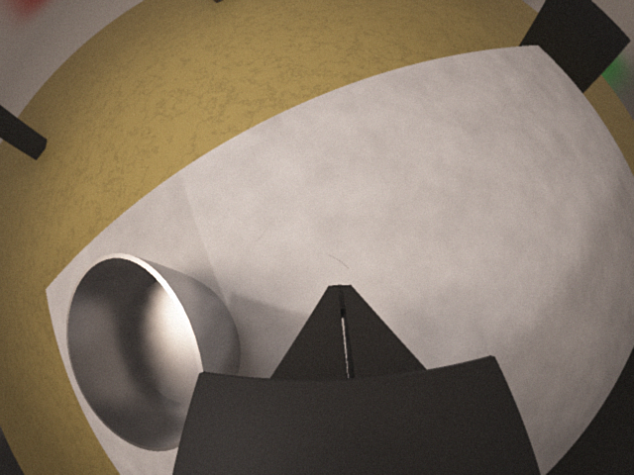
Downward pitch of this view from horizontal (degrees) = 77
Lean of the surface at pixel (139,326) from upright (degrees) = 90
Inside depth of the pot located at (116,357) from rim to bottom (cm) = 7.9
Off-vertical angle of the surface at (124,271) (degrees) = 4
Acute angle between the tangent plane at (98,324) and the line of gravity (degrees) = 4
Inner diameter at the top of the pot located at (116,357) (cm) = 13.9
